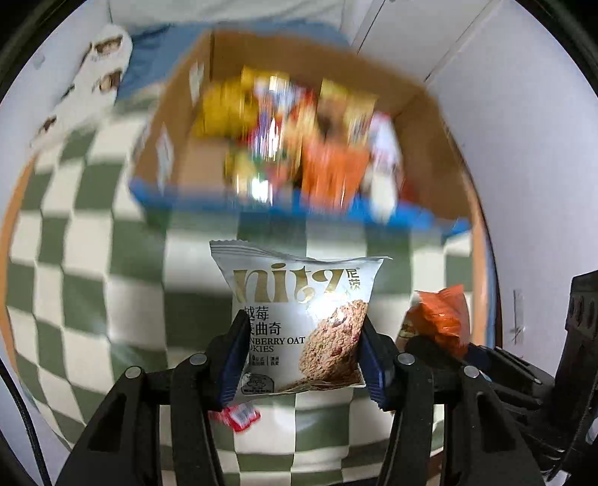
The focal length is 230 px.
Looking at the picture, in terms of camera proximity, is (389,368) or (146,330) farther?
(146,330)

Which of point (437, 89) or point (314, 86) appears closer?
point (314, 86)

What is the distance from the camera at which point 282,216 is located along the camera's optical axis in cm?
17.7

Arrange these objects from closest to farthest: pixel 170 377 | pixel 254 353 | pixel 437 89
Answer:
pixel 170 377
pixel 254 353
pixel 437 89

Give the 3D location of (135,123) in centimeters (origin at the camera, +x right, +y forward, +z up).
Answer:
(-22.0, 22.6, 16.4)

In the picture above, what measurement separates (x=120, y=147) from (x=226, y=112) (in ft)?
0.483

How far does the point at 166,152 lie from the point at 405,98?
347 millimetres

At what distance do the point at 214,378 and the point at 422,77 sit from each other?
7.827ft

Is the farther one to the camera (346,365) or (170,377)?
(346,365)

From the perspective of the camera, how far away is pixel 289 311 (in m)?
0.098

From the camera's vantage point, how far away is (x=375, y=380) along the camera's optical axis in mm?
73

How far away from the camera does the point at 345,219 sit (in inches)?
7.22

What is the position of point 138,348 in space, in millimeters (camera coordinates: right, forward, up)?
(-177, 191, -113)

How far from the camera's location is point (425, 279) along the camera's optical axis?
0.972 ft

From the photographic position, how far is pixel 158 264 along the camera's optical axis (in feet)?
0.696

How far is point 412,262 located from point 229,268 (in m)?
0.269

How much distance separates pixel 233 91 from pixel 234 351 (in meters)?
0.280

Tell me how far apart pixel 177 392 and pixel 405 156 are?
0.388m

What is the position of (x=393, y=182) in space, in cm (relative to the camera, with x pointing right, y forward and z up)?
(13.4, 30.3, 8.7)

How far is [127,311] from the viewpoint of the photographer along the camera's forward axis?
0.193 metres

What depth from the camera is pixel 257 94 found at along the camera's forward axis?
24.3 cm

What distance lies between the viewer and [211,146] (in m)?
0.247

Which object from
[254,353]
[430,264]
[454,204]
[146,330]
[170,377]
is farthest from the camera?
[430,264]
